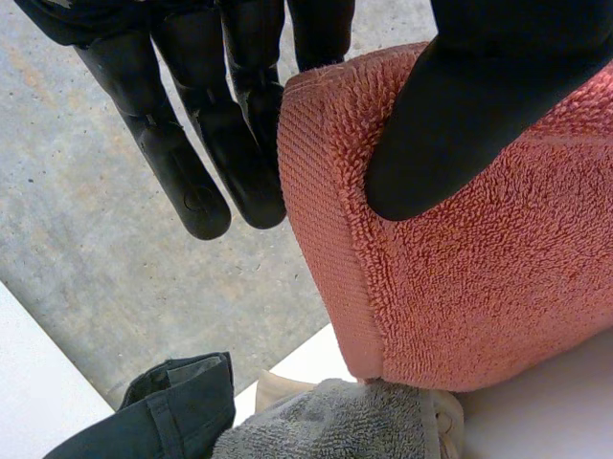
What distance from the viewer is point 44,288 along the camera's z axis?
57.5 cm

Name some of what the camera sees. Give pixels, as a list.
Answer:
- grey cloth [336, 420]

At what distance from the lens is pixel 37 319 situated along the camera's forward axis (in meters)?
0.57

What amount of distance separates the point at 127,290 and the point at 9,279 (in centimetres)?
17.2

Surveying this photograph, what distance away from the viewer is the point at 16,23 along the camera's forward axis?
1.821 ft

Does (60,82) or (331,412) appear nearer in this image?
(331,412)

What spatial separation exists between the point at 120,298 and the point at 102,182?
0.610ft

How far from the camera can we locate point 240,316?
624mm

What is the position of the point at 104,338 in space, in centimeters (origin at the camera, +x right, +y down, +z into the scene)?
(-32.1, 16.9, 59.2)

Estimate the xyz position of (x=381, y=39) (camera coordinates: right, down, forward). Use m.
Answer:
(0.128, -0.334, 0.645)

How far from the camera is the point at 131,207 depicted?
59.1cm

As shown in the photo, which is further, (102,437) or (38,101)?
(38,101)

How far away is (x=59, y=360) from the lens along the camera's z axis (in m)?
0.56

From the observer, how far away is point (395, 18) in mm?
647

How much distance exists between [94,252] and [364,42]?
1.849 ft

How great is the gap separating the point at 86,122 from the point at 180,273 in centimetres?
27.4

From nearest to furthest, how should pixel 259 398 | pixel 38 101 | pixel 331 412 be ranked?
1. pixel 331 412
2. pixel 259 398
3. pixel 38 101

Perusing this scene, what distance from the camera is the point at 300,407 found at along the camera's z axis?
0.846ft
